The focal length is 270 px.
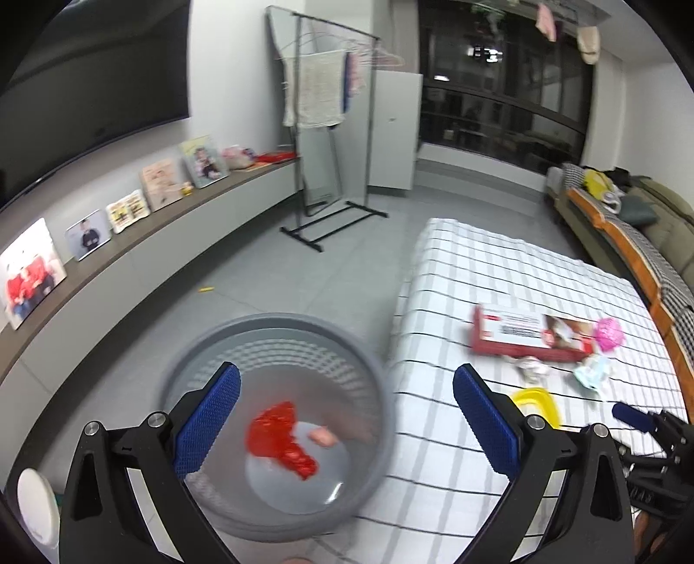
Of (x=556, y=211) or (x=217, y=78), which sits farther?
(x=556, y=211)

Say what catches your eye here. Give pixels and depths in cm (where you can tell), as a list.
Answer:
- mirror (329, 143)
- grey perforated basket (277, 329): 33.6 cm
- sofa (628, 234)
- red crumpled wrapper (281, 441): 36.8 cm

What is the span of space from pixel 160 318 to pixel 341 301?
0.777m

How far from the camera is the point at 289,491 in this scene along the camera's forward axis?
0.350 meters

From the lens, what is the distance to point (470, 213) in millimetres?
1850

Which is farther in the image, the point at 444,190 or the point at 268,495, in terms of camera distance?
the point at 444,190

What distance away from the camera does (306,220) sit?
159.4 centimetres

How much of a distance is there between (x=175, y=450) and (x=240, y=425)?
380mm

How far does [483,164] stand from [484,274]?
3.005 m

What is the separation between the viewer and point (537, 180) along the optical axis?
96.80 inches

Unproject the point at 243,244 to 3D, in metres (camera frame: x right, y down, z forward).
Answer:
(-0.571, -0.254, 1.360)

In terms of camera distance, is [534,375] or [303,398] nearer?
[534,375]

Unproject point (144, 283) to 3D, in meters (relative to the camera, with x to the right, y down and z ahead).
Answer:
(-0.696, -0.026, 0.718)

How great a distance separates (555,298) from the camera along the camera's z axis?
40.3 centimetres

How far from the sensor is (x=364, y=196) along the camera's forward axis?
67.91 inches

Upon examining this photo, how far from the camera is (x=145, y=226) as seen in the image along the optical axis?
2.367 ft

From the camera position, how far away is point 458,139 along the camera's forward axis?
274.5cm

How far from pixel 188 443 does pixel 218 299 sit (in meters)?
1.085
